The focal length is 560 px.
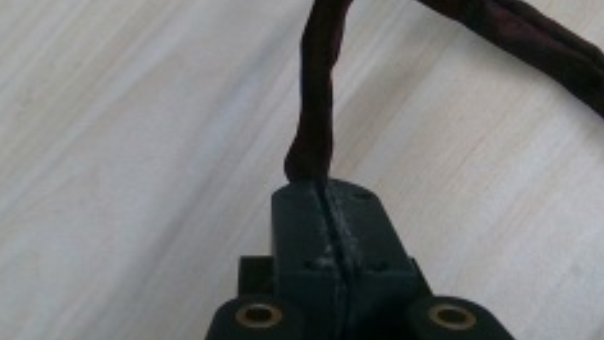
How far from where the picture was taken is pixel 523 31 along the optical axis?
172 millimetres

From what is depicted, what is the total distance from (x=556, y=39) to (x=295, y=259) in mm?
130

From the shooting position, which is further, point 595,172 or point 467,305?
point 595,172

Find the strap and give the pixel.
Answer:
[318,100]

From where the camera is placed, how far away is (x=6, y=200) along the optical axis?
0.167 meters

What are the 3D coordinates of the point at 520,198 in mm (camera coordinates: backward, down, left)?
(-167, 8, -64)

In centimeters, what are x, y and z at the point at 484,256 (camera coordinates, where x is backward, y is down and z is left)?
(-16.4, 2.5, -5.3)

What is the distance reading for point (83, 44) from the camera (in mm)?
177

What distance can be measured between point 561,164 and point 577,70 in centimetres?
2.9

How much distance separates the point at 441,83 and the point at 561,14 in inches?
1.72

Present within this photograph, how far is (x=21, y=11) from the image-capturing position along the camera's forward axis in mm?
179

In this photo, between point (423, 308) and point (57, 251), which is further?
point (57, 251)

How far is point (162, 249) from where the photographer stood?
0.164m

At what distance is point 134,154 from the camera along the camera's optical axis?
17.0 centimetres

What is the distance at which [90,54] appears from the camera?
6.94 inches

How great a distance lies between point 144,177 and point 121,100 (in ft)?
0.086

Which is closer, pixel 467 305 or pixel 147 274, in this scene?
pixel 467 305

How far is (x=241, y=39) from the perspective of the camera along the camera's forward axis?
0.177 m
